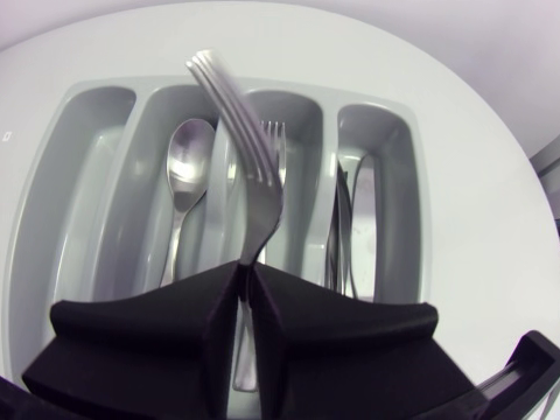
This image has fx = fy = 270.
Which is farther from the spot the photo was taken from, the point at <447, 335> or the point at <50, 121>? point at <447, 335>
i need the depth for the laid spoon at <187, 158>
Answer in m. Just the number. 0.183
Find the real distance, not the image one, between the point at <314, 134> and the laid spoon at <187, 158>. Answer in m. Just the number. 0.093
Quick one: depth of the point at <96, 14>? Answer in m. Just the number. 0.294
Where along the depth axis is the point at <393, 145>, counting from the camera? Answer in m. Just the number. 0.184
Let me know the depth of the point at <175, 180>. Answer in m. Just the number. 0.183
Can you tell how far the point at <314, 134> is from the camera? Answer in m. Just the number. 0.173
